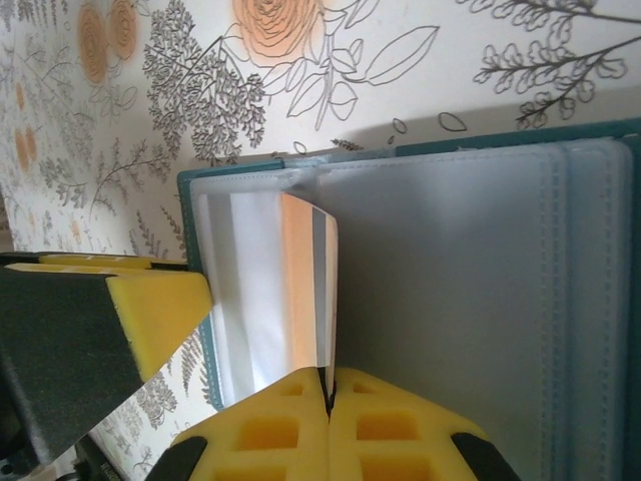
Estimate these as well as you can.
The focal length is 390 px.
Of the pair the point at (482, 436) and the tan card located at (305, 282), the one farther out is the tan card located at (305, 282).
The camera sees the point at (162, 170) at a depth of 180 millimetres.
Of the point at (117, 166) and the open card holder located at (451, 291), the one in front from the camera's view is the open card holder located at (451, 291).
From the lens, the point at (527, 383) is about 79 millimetres away.
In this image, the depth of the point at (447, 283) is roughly 87 millimetres.
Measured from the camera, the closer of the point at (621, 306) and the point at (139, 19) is the point at (621, 306).
